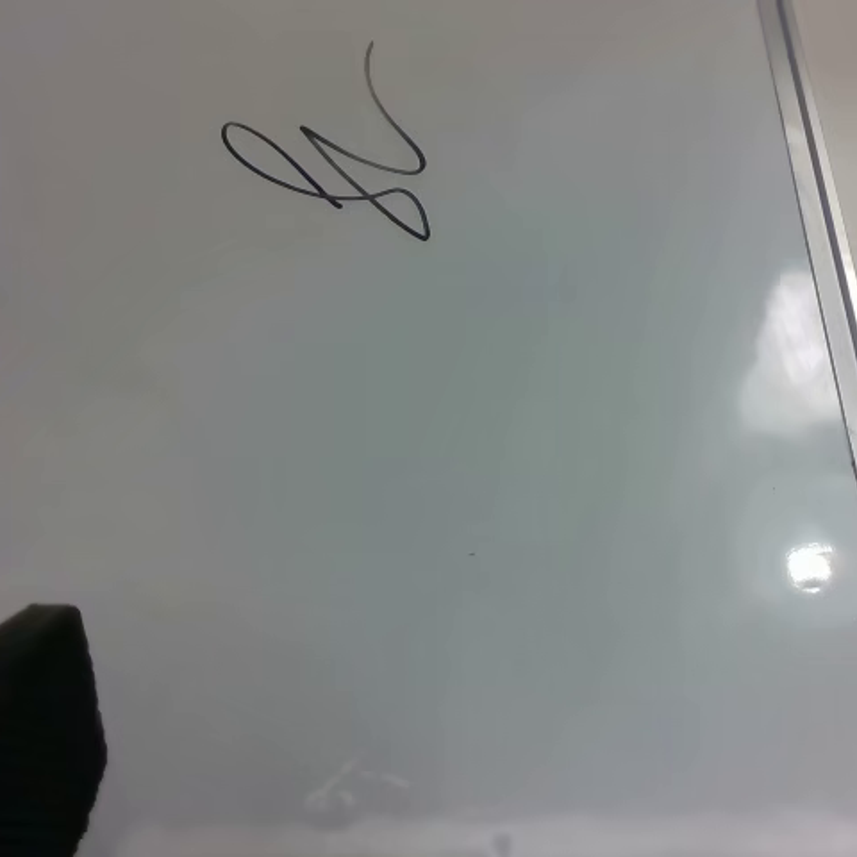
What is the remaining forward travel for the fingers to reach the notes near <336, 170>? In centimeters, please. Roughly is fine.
Approximately 40 cm
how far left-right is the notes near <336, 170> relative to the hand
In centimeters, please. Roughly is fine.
Left: 9 cm
